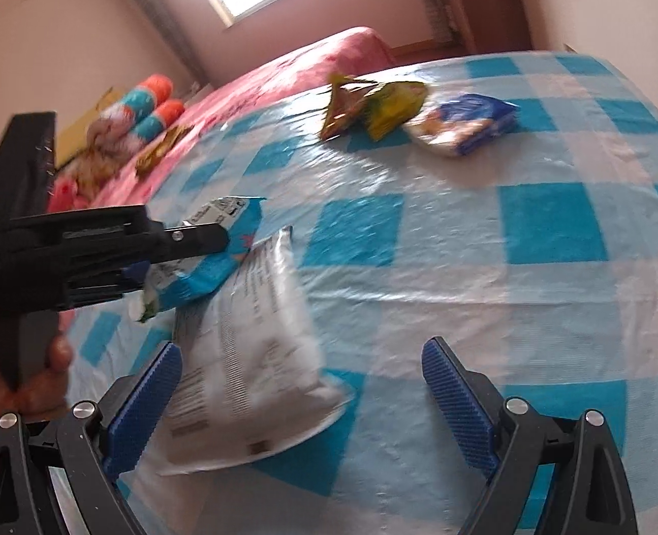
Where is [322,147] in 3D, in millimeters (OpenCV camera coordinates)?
(-5, -107, 265)

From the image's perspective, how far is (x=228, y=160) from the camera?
340 millimetres

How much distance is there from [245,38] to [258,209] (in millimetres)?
2990

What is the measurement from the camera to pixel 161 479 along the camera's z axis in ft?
0.409

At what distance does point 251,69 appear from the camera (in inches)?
98.15

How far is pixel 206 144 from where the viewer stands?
1.397ft

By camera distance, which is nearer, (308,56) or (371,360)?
(371,360)

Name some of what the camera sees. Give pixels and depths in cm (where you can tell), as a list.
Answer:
- white pouch (247, 368)
- checked worktop (530, 296): 11.6 cm

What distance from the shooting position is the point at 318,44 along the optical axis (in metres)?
1.282

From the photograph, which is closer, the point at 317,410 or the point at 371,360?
the point at 317,410

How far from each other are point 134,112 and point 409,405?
228.3 cm

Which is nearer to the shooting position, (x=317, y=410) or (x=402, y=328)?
(x=317, y=410)

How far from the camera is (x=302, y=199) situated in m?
0.226

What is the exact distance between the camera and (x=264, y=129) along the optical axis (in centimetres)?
35.4

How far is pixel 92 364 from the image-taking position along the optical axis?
212 mm

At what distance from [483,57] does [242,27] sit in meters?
2.868

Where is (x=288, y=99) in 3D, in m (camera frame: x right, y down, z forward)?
(-0.054, -0.237, 0.396)

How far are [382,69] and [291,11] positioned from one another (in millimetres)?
1505
